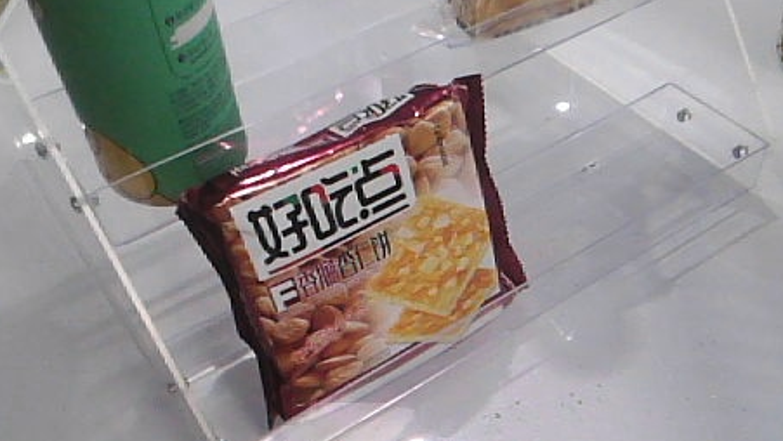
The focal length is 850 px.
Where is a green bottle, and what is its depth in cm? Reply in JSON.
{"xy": [122, 7], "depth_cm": 30.3}
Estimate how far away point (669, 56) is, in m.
0.60
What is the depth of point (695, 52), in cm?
60.2
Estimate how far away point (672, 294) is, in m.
0.46
